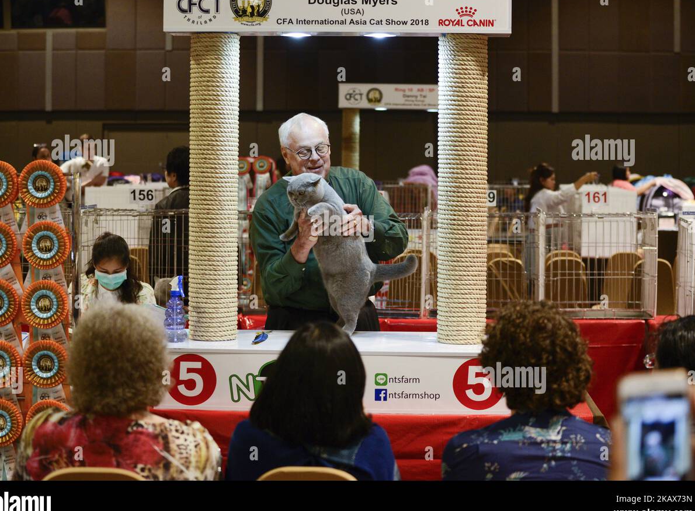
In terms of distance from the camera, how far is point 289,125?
3107mm

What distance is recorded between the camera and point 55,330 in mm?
3217

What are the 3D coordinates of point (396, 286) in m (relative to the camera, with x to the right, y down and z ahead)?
(0.31, 0.20, 5.52)

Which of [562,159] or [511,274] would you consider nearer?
[511,274]

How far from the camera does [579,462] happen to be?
71.7 inches

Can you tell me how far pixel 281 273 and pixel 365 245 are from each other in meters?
0.33

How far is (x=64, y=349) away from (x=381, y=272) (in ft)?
3.90

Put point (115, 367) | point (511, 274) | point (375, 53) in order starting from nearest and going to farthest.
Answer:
point (115, 367)
point (511, 274)
point (375, 53)

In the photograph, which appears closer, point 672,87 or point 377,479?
point 377,479

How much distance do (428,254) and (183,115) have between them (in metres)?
8.82

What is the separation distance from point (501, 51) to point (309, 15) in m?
10.3

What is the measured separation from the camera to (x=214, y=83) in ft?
10.4

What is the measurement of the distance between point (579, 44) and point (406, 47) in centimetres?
254

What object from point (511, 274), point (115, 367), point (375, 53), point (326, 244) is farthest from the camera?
point (375, 53)

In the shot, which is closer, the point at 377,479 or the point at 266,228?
the point at 377,479

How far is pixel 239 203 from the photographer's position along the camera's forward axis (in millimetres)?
6834

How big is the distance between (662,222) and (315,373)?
5.83 m

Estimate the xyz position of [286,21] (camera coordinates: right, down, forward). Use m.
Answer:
(-0.21, -0.82, 3.07)

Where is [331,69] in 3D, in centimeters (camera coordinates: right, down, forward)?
(-24, -277, 1300)

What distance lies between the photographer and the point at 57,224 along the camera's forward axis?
10.5 ft

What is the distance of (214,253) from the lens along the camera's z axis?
10.5 feet

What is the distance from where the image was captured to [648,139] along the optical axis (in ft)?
43.1

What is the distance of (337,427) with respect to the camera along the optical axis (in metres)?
1.89
